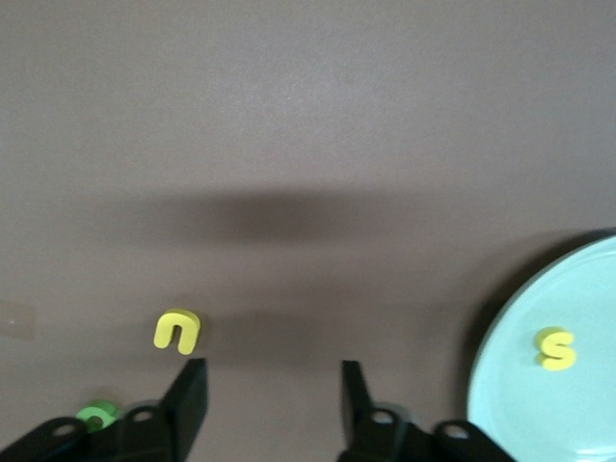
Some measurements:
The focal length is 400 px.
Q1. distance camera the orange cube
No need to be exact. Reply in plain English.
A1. I can't tell, because I don't see any orange cube.

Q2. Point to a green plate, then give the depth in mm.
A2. (591,411), 252mm

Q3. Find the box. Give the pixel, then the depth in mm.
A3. I can't find the box in this picture.

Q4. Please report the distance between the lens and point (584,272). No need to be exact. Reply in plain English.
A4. Point (584,272) lies at roughly 231mm from the camera.

